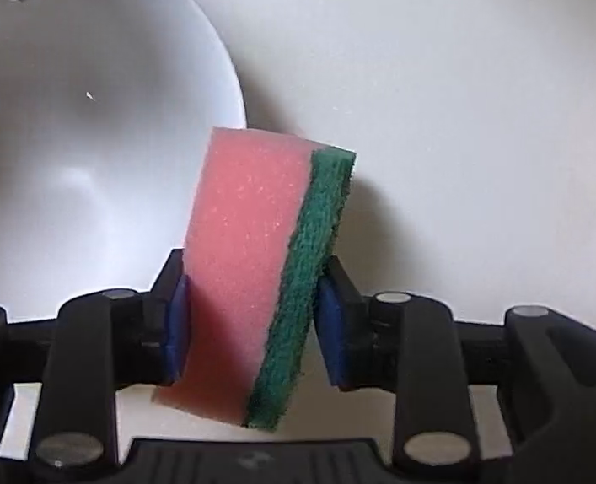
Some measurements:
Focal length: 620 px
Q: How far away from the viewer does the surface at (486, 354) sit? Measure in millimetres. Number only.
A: 94
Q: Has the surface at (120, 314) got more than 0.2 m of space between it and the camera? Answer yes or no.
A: no
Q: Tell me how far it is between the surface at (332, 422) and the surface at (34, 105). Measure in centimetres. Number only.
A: 17.7
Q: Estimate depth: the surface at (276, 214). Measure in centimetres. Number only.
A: 12.4
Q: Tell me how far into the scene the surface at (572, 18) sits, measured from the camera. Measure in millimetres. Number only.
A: 363
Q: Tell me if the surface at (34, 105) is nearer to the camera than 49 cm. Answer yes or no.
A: yes
